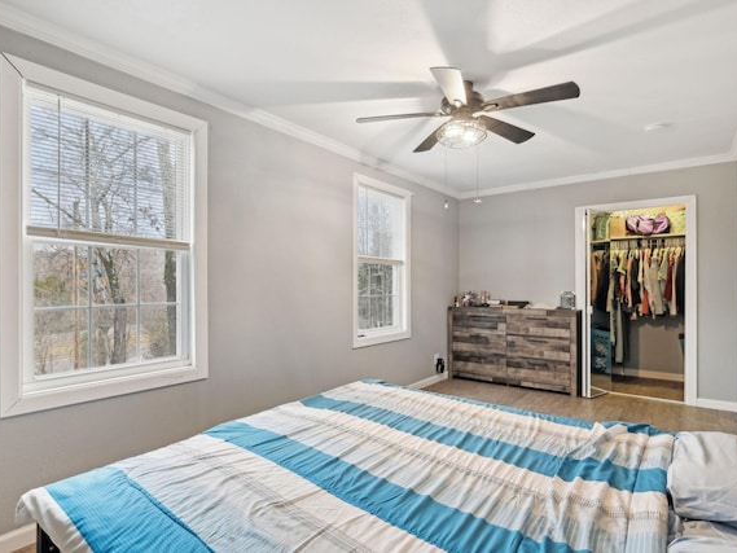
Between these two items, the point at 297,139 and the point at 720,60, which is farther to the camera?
the point at 297,139

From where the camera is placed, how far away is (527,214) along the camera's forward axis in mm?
5198

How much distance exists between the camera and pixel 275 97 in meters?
2.78

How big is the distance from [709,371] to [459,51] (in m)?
4.11

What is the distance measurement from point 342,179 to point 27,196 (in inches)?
93.5

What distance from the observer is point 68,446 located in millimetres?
2044

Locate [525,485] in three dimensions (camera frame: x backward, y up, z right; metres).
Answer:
(-1.36, -0.69, 0.52)

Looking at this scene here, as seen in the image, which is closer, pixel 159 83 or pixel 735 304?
pixel 159 83

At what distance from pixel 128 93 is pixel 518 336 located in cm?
440

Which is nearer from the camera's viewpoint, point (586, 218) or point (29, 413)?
point (29, 413)

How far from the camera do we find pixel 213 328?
8.85ft

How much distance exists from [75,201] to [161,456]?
146cm

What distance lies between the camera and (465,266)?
5.65 metres

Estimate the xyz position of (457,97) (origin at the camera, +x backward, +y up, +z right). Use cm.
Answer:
(-229, 99, 49)

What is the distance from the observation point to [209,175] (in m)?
2.69

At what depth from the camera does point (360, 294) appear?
414cm

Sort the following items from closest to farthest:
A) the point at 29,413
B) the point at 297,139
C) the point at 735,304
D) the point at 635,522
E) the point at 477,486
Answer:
the point at 635,522, the point at 477,486, the point at 29,413, the point at 297,139, the point at 735,304

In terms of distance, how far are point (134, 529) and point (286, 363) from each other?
211 centimetres

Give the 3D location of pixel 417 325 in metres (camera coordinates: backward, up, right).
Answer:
(-4.81, -0.57, 0.57)

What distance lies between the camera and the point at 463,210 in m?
5.69

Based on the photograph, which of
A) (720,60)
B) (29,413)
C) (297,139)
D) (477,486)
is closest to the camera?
(477,486)

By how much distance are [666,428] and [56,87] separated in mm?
4982

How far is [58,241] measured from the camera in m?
2.06
